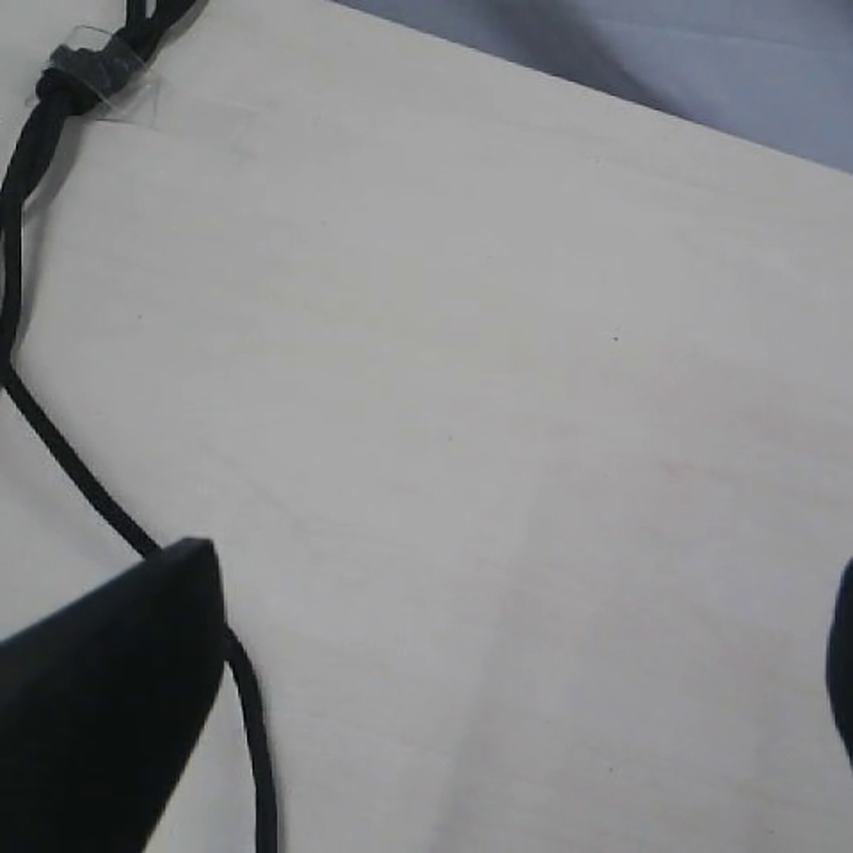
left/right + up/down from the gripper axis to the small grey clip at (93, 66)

18.5 centimetres left, then 7.3 centimetres up

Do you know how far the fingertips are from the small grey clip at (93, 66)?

~38.3 centimetres

